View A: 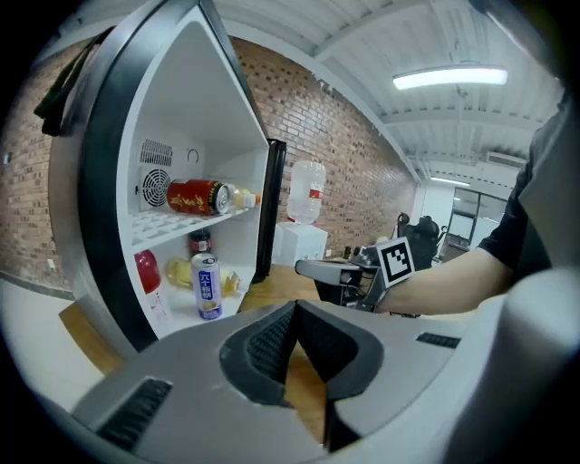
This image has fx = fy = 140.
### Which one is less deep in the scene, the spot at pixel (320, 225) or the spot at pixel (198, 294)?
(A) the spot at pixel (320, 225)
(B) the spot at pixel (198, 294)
B

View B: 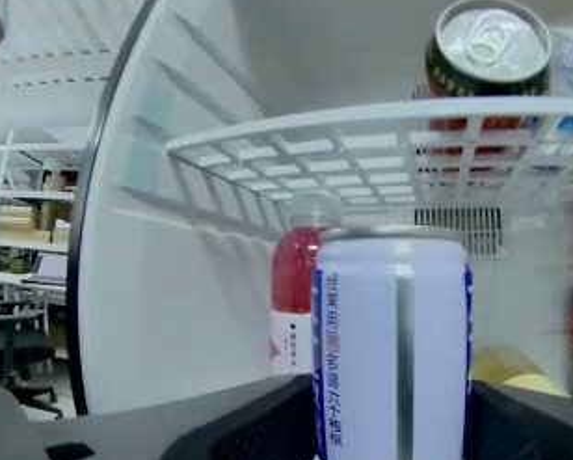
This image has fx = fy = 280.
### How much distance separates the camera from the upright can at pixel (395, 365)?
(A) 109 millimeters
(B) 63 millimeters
B

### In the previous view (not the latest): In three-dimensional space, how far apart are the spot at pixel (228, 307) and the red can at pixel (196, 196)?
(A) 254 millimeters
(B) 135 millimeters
A

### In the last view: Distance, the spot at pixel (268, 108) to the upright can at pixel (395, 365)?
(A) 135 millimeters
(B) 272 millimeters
B

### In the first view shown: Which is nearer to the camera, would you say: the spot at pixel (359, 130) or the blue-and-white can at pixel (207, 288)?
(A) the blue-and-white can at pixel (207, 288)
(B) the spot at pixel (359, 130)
A

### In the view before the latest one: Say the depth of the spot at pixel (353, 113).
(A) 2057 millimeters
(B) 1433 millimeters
B

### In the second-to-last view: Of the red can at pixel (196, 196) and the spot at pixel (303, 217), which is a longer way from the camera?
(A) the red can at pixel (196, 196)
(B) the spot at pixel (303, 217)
B

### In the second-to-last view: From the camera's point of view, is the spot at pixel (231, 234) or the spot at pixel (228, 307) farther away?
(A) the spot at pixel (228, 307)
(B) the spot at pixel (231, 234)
B

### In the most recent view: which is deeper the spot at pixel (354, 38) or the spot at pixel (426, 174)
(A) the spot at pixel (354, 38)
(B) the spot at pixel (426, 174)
A

